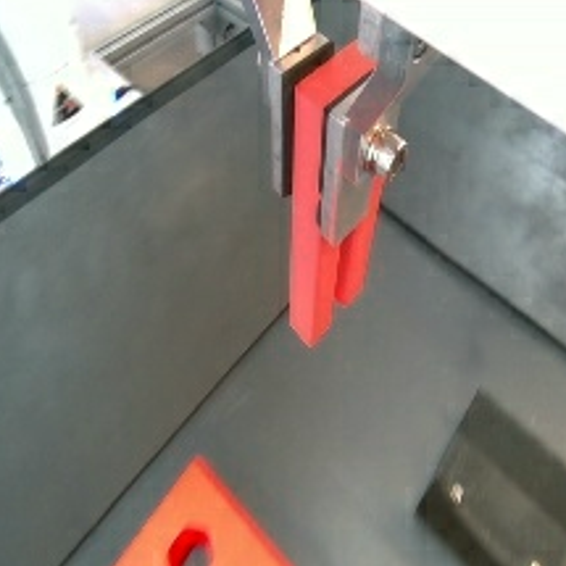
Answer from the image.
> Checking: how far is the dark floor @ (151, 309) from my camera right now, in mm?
Estimated at 402 millimetres.
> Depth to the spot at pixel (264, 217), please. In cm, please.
The camera is 46.7 centimetres from the spot at pixel (264, 217).
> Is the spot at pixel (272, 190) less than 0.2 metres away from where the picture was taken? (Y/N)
N.
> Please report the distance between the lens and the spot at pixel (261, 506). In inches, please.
Looks like 15.2 inches.
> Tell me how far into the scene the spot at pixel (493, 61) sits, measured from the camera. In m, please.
Somewhere near 0.072 metres.
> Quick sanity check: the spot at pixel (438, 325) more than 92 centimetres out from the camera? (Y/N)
N.
